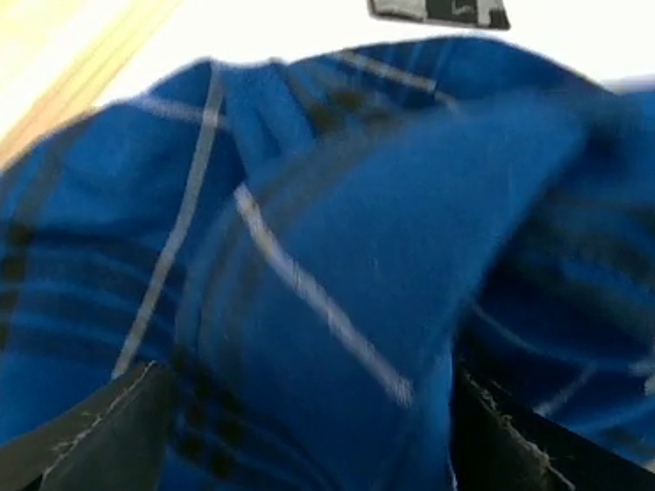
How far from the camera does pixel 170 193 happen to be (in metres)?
0.178

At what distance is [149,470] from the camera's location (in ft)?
0.421

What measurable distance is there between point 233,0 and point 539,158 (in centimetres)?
39.9

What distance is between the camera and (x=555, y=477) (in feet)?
0.276

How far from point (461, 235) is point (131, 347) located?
10.1 cm

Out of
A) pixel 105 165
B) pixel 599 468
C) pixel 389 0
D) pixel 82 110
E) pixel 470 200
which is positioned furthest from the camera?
pixel 389 0

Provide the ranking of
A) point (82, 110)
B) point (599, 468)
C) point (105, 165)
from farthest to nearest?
point (82, 110), point (105, 165), point (599, 468)

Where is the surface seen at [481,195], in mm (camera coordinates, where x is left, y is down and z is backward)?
(-24, -8, -109)

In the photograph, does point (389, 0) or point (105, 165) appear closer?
point (105, 165)

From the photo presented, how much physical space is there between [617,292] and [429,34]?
407 millimetres

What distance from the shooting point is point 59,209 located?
17.7cm

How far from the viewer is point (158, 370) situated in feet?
0.458

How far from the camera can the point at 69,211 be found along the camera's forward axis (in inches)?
6.96

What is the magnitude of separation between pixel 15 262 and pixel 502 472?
13.6cm

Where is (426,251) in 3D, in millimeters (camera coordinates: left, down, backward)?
(-16, 1, -111)

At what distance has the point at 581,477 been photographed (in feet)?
0.276

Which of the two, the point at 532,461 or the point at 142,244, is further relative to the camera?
the point at 142,244

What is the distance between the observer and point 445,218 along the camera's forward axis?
11.1cm

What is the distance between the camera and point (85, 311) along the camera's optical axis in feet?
0.579

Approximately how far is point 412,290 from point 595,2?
1.681 feet

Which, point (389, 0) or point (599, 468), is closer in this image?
point (599, 468)

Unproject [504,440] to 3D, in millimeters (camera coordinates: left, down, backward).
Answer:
(-26, 29, -103)

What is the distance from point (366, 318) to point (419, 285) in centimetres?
1.1
